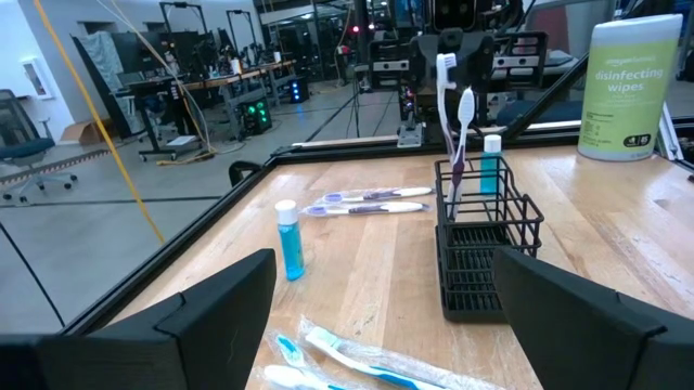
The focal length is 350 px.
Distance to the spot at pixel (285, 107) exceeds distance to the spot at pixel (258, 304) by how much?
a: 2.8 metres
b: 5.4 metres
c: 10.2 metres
b
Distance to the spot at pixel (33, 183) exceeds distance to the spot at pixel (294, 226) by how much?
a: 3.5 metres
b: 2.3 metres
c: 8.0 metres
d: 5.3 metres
a
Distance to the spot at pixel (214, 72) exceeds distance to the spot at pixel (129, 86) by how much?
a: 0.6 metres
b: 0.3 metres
a
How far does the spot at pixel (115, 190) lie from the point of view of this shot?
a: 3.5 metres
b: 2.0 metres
a
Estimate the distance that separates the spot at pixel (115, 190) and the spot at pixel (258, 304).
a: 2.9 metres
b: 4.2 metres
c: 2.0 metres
b
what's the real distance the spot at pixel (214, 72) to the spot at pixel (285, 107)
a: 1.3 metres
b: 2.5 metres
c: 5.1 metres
a
